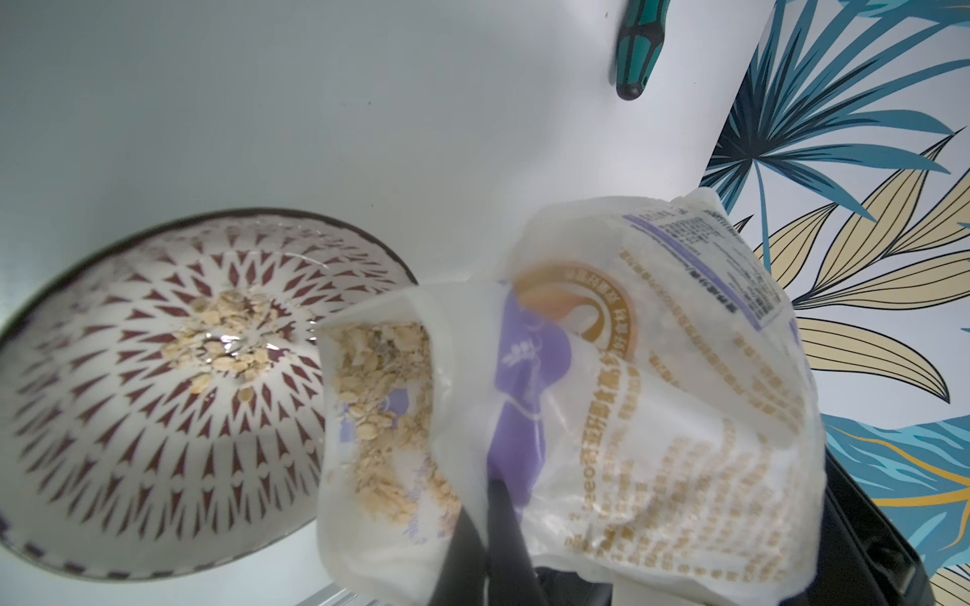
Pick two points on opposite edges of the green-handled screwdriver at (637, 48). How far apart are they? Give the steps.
Real size ≈ 3.2 cm
Endpoints: (615, 44), (660, 52)
Size in pixels = sqrt((660 - 615)^2 + (52 - 44)^2) = 46 px
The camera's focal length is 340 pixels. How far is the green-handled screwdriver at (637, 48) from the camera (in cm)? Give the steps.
Distance = focal length * real size / size in pixels = 340 * 3.2 / 46 = 23.7 cm
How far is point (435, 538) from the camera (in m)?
0.096
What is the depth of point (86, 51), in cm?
9.1
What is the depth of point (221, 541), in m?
0.115
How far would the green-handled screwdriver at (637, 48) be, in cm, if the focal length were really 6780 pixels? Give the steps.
Distance = focal length * real size / size in pixels = 6780 * 3.2 / 46 = 471.7 cm
